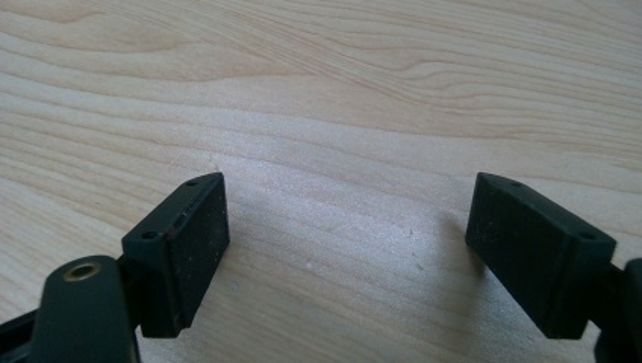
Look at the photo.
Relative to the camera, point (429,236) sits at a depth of 10.2 cm.
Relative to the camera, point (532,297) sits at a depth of 6.8 cm.
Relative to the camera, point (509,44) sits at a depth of 14.2 cm.
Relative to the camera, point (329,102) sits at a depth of 12.7 cm.
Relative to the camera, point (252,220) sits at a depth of 10.5 cm.
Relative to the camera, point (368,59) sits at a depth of 13.8 cm.
